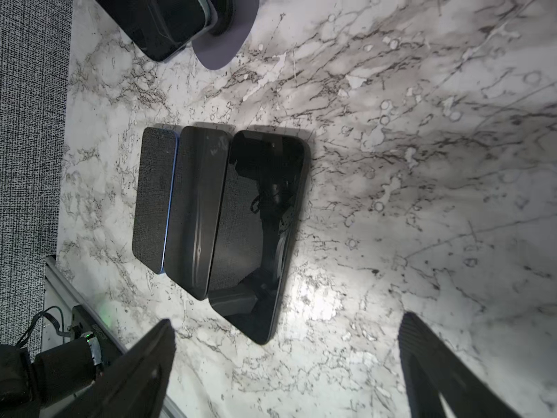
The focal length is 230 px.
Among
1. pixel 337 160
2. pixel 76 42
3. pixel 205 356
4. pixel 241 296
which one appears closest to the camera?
pixel 337 160

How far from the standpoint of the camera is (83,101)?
0.397 metres

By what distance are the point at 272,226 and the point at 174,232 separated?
0.122 metres

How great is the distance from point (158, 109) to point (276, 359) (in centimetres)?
27.0

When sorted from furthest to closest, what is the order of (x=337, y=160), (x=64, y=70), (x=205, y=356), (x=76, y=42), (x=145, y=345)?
(x=64, y=70)
(x=76, y=42)
(x=205, y=356)
(x=337, y=160)
(x=145, y=345)

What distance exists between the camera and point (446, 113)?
120 millimetres

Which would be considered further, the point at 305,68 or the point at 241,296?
the point at 241,296

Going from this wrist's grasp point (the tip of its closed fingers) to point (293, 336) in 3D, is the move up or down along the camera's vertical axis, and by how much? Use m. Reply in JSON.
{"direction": "down", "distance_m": 0.038}

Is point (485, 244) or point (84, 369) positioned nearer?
point (485, 244)

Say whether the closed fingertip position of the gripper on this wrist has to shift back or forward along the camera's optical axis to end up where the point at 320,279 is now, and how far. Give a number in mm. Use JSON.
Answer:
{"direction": "forward", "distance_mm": 63}

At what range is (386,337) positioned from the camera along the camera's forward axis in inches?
5.41

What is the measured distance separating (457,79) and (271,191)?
0.119 meters

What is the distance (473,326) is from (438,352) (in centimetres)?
6.2

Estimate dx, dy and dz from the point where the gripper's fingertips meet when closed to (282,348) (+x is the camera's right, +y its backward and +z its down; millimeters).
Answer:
(6, -80, 49)

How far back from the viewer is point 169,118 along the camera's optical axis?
25.5cm

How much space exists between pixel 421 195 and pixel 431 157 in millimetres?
19

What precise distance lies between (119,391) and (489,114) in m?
0.177

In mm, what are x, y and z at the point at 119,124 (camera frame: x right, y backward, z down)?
(-224, -320, -112)

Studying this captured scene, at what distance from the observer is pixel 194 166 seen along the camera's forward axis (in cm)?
21.5

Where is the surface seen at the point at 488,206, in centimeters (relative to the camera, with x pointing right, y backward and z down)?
(9.9, -11.3, -0.1)

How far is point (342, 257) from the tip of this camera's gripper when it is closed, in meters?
0.072

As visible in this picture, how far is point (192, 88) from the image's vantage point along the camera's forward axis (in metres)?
0.232

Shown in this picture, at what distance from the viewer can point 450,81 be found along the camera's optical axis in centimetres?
11.9

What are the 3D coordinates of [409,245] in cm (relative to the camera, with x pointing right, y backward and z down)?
(7.2, -13.0, 1.9)

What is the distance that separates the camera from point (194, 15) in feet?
0.515

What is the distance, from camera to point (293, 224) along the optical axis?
6.35 inches

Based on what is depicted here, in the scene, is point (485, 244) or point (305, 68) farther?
point (305, 68)
